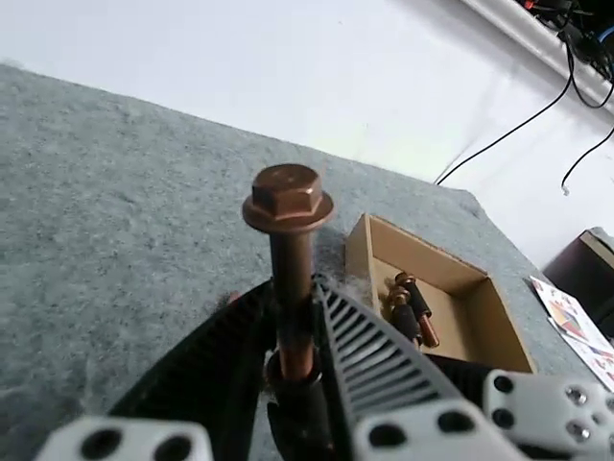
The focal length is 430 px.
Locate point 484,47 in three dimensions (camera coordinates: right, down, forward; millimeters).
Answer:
(244, -255, 602)

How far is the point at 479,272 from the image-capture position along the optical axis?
429mm

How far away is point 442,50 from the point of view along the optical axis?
0.578 metres

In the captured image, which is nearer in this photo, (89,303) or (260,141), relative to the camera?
(89,303)

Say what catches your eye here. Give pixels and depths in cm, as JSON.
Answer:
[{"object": "bolt", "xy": [288, 195], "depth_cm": 9.8}]

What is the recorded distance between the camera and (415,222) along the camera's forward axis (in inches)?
20.80

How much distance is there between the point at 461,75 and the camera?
0.621m

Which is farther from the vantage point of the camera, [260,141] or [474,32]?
[474,32]

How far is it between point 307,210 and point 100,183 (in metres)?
0.245

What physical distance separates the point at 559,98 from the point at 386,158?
0.323m

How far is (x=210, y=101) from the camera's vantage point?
19.10 inches

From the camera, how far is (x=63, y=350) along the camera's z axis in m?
0.205

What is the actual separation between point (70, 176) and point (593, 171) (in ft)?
3.333

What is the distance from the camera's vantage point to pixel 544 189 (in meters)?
0.913

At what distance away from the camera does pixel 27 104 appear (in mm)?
322

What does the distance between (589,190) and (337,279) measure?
90.4 cm

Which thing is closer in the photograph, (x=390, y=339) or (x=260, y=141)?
(x=390, y=339)

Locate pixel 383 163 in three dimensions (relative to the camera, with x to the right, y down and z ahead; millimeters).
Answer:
(119, -108, 681)
